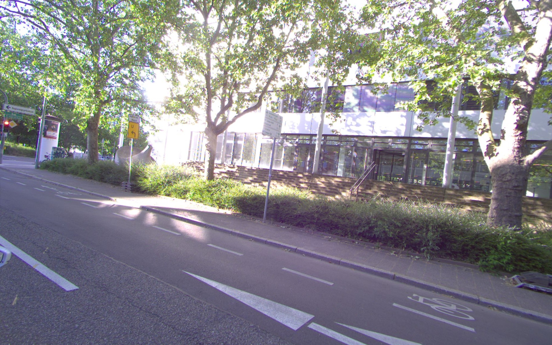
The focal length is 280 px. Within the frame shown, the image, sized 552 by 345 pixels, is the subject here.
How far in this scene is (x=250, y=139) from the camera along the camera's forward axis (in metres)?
36.7

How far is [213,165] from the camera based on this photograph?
478 inches

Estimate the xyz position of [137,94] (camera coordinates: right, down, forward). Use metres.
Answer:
(-9.65, -5.71, 19.60)

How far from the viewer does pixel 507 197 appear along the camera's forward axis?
683 centimetres

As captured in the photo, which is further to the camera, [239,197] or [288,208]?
[239,197]

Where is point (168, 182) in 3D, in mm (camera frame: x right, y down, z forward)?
(-4913, 95, 12756)

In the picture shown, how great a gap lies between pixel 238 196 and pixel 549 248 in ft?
28.2

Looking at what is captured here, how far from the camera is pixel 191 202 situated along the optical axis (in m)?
11.6

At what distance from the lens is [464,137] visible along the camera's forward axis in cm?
1772

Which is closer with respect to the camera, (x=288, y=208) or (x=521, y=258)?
(x=521, y=258)

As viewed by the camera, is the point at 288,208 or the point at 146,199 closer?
the point at 288,208

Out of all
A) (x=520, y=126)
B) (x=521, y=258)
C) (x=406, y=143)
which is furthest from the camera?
(x=406, y=143)

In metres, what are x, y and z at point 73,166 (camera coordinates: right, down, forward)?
(-12.63, -0.85, 17.58)

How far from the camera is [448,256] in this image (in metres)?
7.02

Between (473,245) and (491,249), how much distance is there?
1.27ft

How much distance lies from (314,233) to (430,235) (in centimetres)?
315

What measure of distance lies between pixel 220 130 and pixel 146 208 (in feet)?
14.1

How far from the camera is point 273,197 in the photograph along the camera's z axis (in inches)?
408

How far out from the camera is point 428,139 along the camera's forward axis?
18.9 m

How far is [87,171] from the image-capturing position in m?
16.3

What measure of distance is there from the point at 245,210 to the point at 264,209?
0.83m

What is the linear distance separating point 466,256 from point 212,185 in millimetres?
8950

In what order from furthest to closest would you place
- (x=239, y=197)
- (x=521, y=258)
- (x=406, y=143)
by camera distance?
(x=406, y=143)
(x=239, y=197)
(x=521, y=258)
